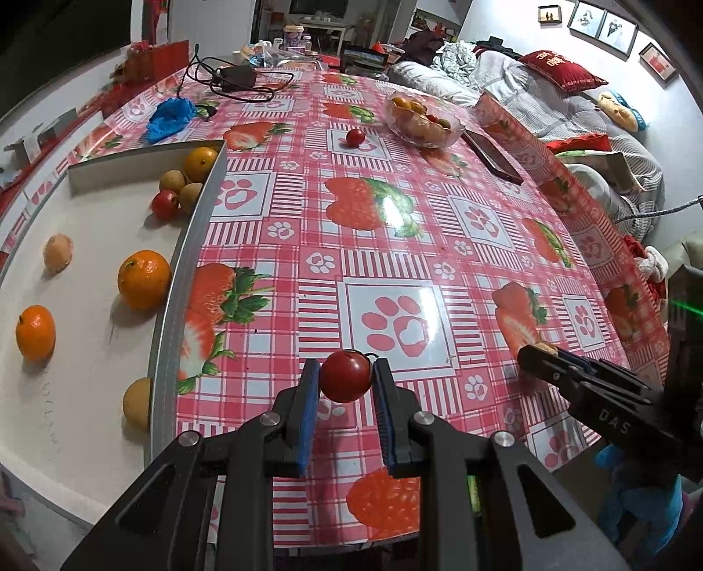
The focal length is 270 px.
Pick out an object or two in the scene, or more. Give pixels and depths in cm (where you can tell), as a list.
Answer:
- loose tomato [355, 137]: 27.2 cm
- blue glove [169, 116]: 25.5 cm
- small red tomato [346, 374]: 10.7 cm
- strawberry-print tablecloth [395, 246]: 20.6 cm
- white tray [88, 351]

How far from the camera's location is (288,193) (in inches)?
8.41

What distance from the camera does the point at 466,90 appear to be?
133.3 centimetres

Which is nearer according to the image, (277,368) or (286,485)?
(286,485)

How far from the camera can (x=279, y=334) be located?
0.15 m

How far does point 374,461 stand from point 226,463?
0.09 m

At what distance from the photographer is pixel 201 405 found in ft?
0.40

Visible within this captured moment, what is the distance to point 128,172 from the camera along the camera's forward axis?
0.598ft

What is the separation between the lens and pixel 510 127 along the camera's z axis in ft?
1.46

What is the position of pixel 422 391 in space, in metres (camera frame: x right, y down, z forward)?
(0.046, 0.054, 0.149)

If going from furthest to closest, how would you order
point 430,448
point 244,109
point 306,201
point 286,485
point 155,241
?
point 244,109
point 306,201
point 155,241
point 286,485
point 430,448

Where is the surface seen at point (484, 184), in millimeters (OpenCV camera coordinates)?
(192, -159, 311)

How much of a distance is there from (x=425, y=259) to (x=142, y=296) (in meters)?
0.20

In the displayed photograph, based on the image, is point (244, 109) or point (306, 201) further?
point (244, 109)

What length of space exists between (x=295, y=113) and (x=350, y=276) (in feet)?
0.95

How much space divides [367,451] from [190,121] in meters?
0.43

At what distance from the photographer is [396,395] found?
8.5 cm

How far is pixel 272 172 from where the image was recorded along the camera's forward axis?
0.23 metres
